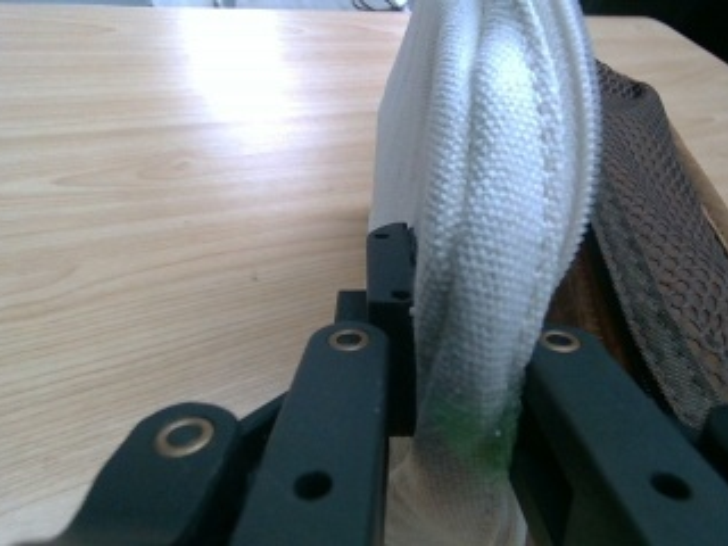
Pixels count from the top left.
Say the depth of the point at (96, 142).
~28.9 centimeters
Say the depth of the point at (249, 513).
~4.9 centimeters
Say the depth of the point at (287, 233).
~26.5 centimeters
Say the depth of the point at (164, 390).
~19.9 centimeters
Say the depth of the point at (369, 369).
~7.1 centimeters
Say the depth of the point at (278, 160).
~30.4 centimeters
